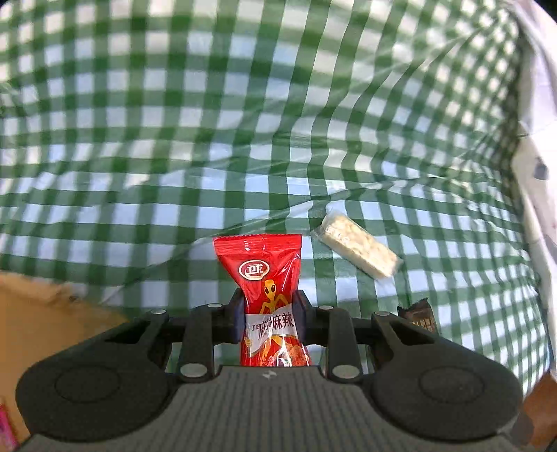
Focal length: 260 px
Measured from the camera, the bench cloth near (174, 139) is 13.3in away.
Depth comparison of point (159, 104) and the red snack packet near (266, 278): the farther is point (159, 104).
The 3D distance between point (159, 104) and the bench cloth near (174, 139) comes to 2.4in.
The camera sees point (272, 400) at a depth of 1.9in.
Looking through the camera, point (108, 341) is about 2.7in away.
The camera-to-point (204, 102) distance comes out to 13.0in.
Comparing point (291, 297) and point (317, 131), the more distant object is point (317, 131).
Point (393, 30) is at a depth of 10.7in.
